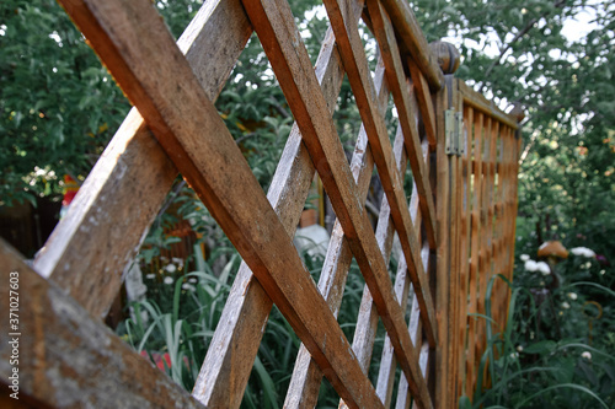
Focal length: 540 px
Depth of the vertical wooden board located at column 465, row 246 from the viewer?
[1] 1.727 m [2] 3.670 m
[1]

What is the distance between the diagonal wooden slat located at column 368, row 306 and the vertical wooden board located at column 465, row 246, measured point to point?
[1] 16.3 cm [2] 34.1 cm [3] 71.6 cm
[3]

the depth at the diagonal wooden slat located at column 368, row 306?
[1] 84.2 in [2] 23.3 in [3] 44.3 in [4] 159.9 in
[3]

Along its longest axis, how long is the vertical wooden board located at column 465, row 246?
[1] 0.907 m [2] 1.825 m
[1]

